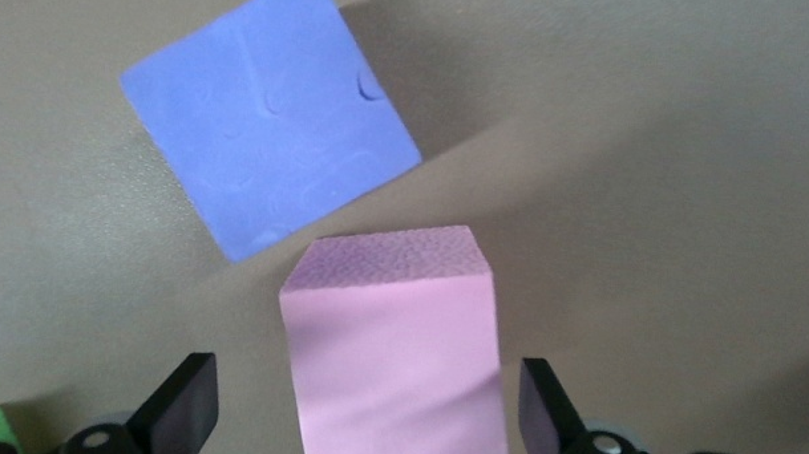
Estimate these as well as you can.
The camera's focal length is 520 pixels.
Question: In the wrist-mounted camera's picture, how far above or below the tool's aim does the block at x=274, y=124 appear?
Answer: Up by 8.1 centimetres

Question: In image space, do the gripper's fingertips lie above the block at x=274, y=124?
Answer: No

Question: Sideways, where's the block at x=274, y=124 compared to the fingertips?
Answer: Left by 2.3 centimetres

